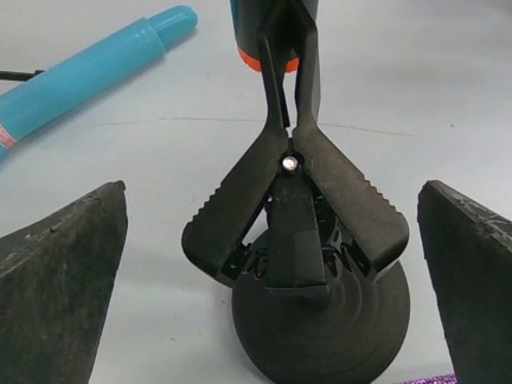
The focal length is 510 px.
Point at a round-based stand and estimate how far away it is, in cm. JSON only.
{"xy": [324, 344], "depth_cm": 29.6}
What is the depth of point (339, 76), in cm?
38.9
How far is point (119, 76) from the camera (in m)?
0.396
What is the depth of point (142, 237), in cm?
35.1
